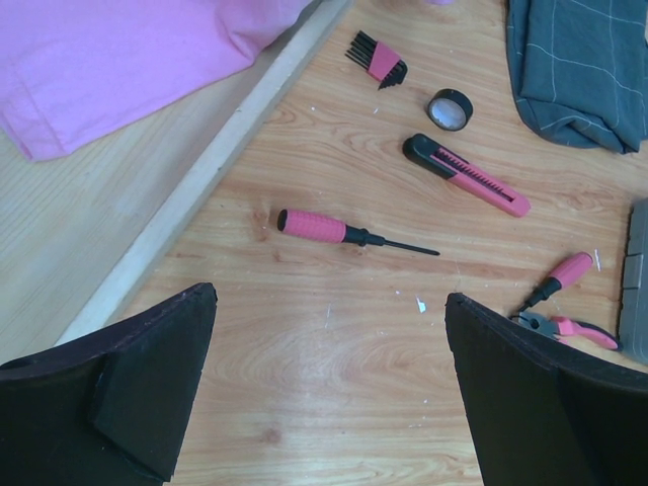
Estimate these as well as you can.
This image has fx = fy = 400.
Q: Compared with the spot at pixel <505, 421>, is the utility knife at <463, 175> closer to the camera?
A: no
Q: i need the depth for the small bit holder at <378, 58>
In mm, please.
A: Somewhere near 382 millimeters.
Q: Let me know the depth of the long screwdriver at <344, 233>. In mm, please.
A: Somewhere near 334 millimeters.
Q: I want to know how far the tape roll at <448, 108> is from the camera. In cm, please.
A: Its depth is about 38.4 centimeters.
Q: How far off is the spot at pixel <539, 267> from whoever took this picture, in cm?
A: 43.0 centimeters, roughly.
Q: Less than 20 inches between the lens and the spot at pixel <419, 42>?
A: yes
